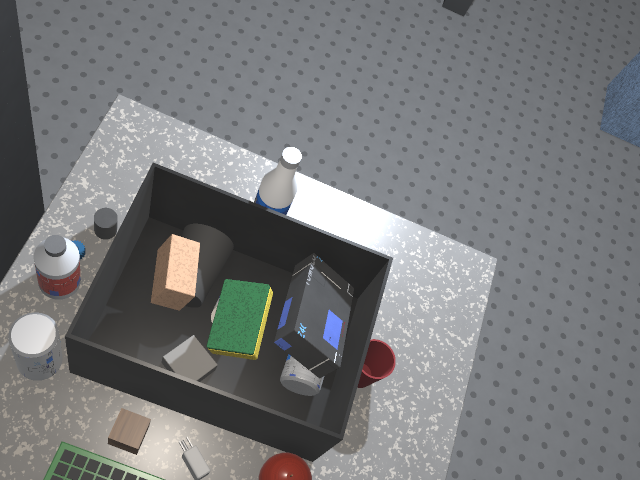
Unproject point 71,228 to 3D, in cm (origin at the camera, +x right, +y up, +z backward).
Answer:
(-41.3, 1.9, -125.2)

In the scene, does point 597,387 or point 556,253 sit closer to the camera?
point 597,387

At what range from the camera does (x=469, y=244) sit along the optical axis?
2336 millimetres

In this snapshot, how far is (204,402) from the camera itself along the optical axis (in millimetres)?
1077

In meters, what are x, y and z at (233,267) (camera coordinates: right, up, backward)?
(-0.148, -0.047, -1.292)

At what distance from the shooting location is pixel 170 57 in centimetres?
236.0

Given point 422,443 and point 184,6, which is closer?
point 422,443

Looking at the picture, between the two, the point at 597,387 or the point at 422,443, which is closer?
the point at 422,443

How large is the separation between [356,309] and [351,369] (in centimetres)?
17.8

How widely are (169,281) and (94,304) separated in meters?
0.115

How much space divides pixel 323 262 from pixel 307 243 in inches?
1.57

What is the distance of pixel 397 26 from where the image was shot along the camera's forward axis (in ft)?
8.756

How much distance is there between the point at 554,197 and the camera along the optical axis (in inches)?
98.66

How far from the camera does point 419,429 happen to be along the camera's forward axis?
1.251 meters

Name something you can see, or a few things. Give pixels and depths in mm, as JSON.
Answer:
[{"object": "cup", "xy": [377, 363], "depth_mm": 1246}, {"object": "box", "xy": [315, 316], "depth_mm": 1123}]

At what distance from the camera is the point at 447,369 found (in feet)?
4.307

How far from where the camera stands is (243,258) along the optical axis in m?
1.304

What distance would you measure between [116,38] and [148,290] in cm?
135.8
